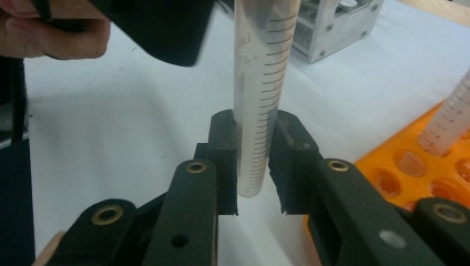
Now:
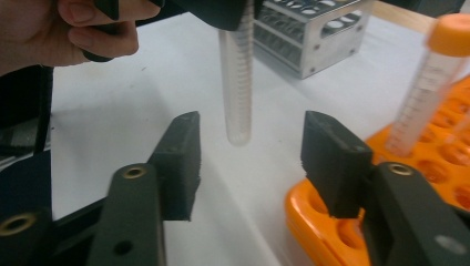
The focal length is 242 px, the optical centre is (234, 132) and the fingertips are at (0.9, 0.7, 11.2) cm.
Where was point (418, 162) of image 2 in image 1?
[457, 161]
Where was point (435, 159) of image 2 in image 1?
out of view
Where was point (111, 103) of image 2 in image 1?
[97, 88]
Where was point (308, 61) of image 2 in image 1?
[319, 43]
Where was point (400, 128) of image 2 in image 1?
[440, 123]
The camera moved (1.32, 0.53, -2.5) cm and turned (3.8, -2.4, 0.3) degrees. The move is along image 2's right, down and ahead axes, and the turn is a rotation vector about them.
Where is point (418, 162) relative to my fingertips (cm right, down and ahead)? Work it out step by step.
Match in image 1: (457, 161)
Lens distortion: small
Without the rotation = (457, 161) rotated by (-3.8, 2.4, -0.3) degrees = (479, 178)
Parallax in x = 479 - 418 = 61 px
Pixels from centre = 479 - 234 = 245 px
Depth = (focal length · move right - pixels from centre · move ahead) / parallax = (242 · 1.32 - 245 · (-2.5)) / 61 = (319.44 - (-612.5)) / 61 = 931.94 / 61 = 15.3 cm
Right of the camera ≈ 11.8 cm
Down from the camera ≈ 1.9 cm
Offset = (right, down, depth) - fingertips = (11.8, 1.9, 15.3) - (0.9, 0.7, 11.2) = (10.9, 1.2, 4.1) cm
Between the fingers? no
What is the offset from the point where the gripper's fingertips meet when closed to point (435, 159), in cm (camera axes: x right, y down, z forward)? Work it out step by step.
Match in image 1: out of view, so can't triangulate
Estimated depth ≈ 15.2 cm
Right of the camera = (x - centre x) · depth / focal length = (435 - 234) · 15.2 / 242 = 12.6 cm
Down from the camera = (y - centre y) · depth / focal length = (159 - 132) · 15.2 / 242 = 1.7 cm
Offset = (right, down, depth) - fingertips = (12.6, 1.7, 15.2) - (0.9, 0.7, 11.2) = (11.7, 1.0, 4.0) cm
Between the fingers? no
